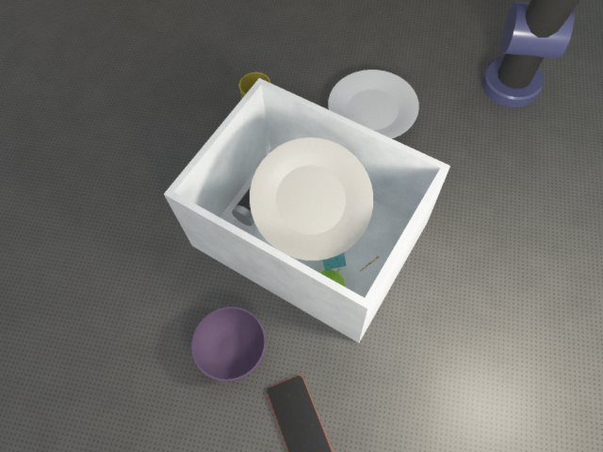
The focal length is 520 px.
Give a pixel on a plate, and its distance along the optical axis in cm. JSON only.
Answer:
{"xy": [311, 199], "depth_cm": 93.8}

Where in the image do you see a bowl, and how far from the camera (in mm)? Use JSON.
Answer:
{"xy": [228, 344], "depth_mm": 997}

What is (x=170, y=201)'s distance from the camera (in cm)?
91.7

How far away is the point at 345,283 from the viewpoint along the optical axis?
39.62 inches

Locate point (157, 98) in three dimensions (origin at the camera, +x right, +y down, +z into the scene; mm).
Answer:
(-353, -314, 1277)

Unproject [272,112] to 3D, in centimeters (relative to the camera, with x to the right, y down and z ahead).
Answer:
(-5.9, -23.2, 105.9)

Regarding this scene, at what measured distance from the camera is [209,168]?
0.975m

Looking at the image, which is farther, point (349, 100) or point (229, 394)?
point (349, 100)

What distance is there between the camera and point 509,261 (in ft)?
3.464

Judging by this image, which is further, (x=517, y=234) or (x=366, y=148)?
(x=517, y=234)

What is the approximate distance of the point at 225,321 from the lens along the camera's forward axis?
1003 mm

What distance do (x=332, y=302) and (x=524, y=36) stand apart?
0.684m

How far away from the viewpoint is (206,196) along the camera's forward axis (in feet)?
3.347

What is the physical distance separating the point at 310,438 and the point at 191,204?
1.505ft

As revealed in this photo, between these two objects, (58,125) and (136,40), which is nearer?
(58,125)

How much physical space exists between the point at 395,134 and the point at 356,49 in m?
0.290

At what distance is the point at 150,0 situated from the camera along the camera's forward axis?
1431 mm

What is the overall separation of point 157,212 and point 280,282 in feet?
1.171

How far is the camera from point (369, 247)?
107.7 centimetres
